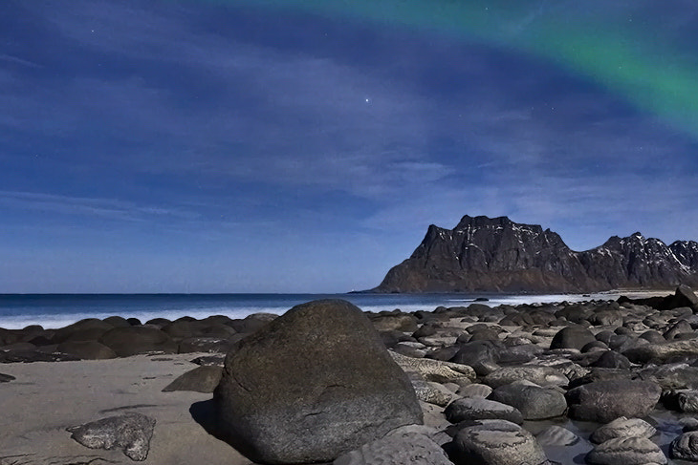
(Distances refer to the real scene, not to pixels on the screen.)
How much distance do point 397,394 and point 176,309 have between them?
4737cm

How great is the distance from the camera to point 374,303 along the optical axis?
59079mm

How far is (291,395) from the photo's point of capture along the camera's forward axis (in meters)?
6.02

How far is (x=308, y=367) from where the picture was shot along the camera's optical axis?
6.14 meters

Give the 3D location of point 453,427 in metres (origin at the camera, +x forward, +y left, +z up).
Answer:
(6.52, -1.21, -2.20)

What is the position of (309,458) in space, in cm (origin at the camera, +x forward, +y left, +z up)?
(592, 29, -218)

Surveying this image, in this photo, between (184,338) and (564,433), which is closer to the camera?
(564,433)

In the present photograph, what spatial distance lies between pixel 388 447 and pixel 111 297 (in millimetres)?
80967

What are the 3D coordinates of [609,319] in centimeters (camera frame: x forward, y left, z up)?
(2290, -1089, -372)

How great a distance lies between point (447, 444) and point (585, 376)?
4174 mm

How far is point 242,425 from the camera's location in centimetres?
608

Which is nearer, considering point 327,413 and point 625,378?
point 327,413

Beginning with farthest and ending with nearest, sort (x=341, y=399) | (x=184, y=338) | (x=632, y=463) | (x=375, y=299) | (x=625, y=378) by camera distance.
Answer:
(x=375, y=299), (x=184, y=338), (x=625, y=378), (x=341, y=399), (x=632, y=463)

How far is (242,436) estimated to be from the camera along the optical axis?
6099 millimetres

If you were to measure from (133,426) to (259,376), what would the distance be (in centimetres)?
113

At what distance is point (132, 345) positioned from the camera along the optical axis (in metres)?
14.0

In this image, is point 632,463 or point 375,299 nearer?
point 632,463

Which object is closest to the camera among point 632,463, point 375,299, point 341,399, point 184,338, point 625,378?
point 632,463

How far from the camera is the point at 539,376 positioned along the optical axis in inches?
362

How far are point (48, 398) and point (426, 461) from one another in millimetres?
4420

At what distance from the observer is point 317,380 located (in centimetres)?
606

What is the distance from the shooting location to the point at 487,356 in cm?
1115

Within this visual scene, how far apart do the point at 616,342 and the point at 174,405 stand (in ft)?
33.2
